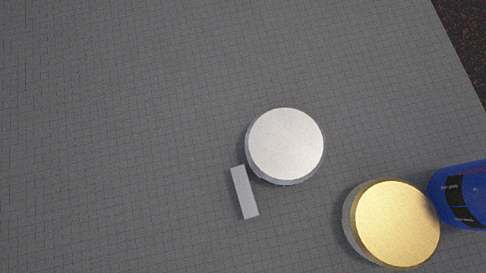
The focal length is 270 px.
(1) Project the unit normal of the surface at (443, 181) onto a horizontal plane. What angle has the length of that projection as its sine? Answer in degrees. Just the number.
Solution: 90
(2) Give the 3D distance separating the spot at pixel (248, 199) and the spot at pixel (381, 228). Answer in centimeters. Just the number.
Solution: 12.9
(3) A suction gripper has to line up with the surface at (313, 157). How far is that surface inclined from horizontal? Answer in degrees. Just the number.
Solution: 0
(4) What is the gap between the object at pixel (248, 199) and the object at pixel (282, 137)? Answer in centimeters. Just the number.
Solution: 0.5
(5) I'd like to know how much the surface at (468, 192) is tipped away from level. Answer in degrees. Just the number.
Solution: 90
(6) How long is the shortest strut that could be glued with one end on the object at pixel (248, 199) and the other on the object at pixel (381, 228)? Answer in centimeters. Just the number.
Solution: 8.7
